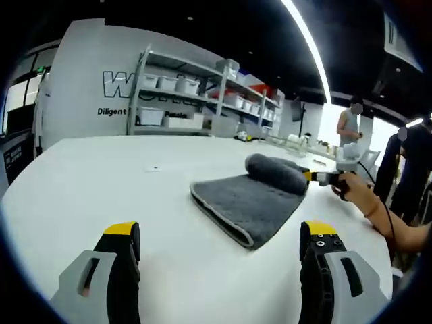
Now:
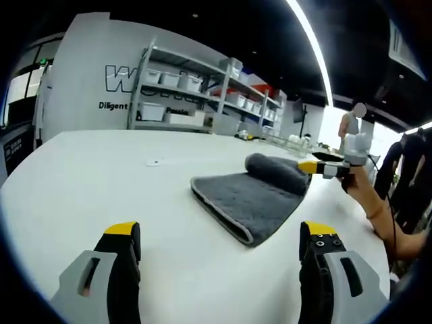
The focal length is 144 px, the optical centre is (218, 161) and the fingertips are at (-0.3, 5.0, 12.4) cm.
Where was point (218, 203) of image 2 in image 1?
[217, 207]
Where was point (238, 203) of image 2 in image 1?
[238, 206]
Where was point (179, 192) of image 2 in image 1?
[178, 196]
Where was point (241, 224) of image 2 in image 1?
[242, 227]
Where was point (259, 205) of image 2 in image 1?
[259, 207]
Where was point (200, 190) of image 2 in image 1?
[200, 195]
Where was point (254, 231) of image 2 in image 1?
[254, 233]
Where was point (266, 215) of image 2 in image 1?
[266, 217]
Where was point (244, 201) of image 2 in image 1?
[244, 204]
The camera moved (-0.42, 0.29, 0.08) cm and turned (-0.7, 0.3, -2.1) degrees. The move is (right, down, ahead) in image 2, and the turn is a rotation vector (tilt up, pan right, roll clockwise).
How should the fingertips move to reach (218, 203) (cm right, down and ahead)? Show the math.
Match in image 1: (217, 207)
Lens distortion: small
Without the rotation = (217, 207) rotated by (0.7, -0.3, 2.1) degrees = (215, 205)
Shift in x = 215 - 218 = -3 px, too small to triangulate
Depth ≈ 21.2 cm
Right of the camera ≈ -0.1 cm
Down from the camera ≈ 6.4 cm
From the fingertips = (right, down, depth) - fingertips = (-0.1, 6.4, 21.2) - (-0.3, 5.0, 12.4) = (0.2, 1.4, 8.8) cm
Between the fingers? no
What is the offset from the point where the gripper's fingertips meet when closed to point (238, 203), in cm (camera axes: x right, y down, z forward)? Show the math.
Match in image 1: (238, 206)
Lens distortion: small
Without the rotation = (238, 206) rotated by (0.7, -0.3, 2.1) degrees = (236, 205)
Shift in x = 236 - 238 = -2 px, too small to triangulate
Depth ≈ 22.6 cm
Right of the camera ≈ 3.2 cm
Down from the camera ≈ 6.9 cm
From the fingertips = (right, down, depth) - fingertips = (3.2, 6.9, 22.6) - (-0.3, 5.0, 12.4) = (3.5, 1.9, 10.2) cm
Between the fingers? no
